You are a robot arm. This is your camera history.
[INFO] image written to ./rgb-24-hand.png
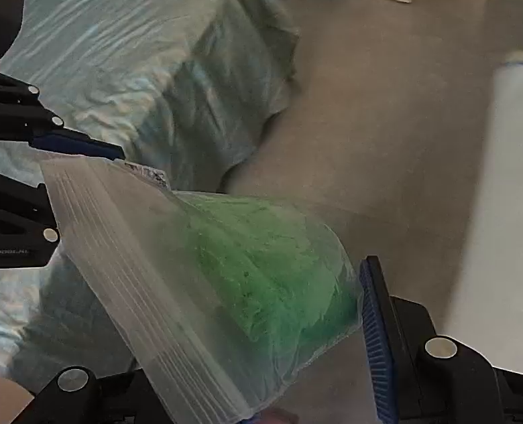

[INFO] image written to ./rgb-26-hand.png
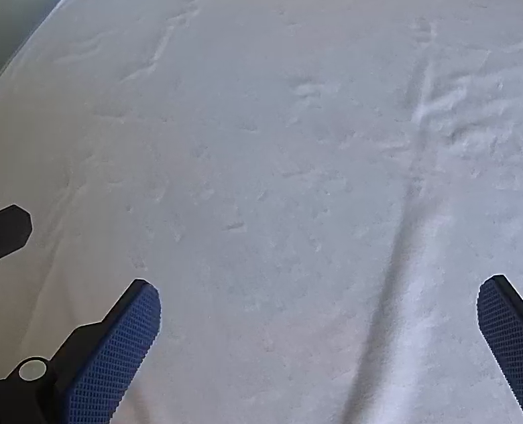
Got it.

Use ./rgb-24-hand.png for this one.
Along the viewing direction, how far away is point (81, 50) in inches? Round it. 39 inches
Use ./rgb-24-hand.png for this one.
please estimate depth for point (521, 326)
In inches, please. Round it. 8 inches
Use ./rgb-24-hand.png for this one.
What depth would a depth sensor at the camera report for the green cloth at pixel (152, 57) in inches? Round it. 34 inches
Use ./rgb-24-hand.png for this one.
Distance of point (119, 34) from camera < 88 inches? Yes
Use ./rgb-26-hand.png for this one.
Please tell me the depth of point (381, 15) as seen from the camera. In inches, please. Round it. 14 inches
